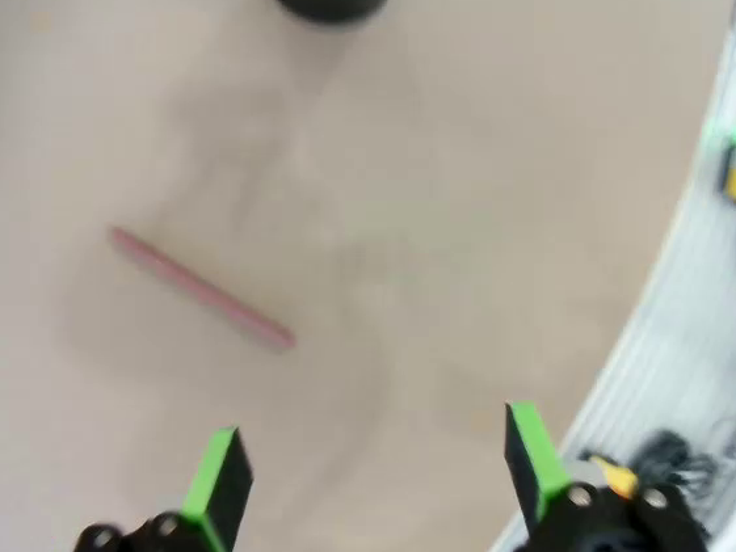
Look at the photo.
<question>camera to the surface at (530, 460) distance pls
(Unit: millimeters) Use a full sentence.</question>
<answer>The surface at (530, 460) has a depth from the camera of 113 millimeters.</answer>
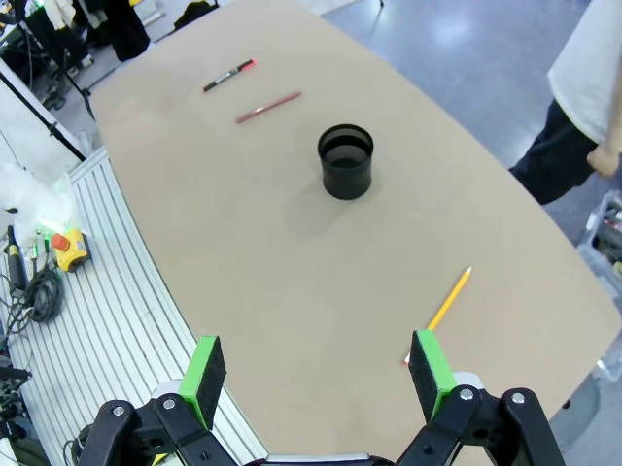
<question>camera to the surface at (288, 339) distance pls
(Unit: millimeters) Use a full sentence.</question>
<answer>The surface at (288, 339) has a depth from the camera of 518 millimeters.</answer>
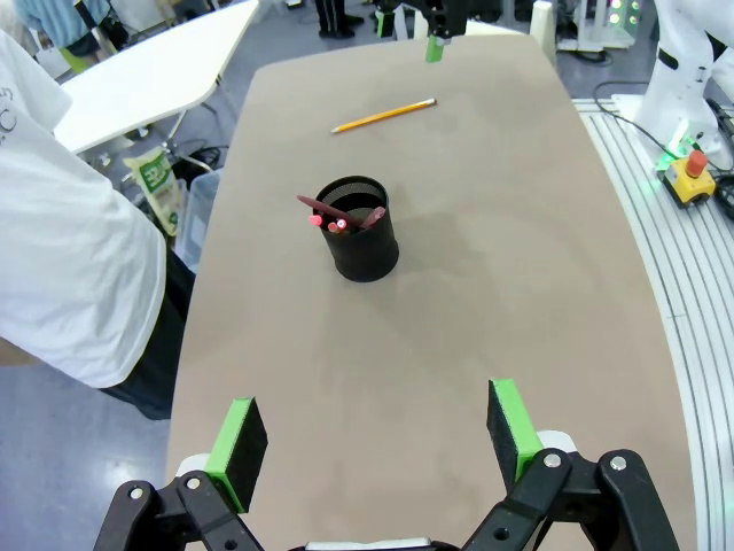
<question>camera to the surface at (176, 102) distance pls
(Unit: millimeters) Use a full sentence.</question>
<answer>The surface at (176, 102) has a depth from the camera of 824 millimeters.</answer>
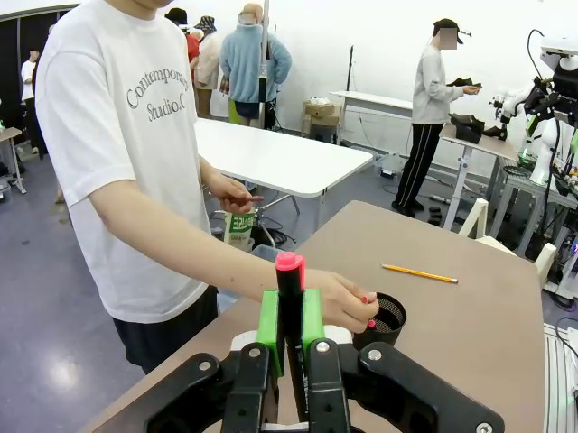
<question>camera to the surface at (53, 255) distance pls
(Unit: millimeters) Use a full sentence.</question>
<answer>The surface at (53, 255) has a depth from the camera of 2075 millimeters.</answer>
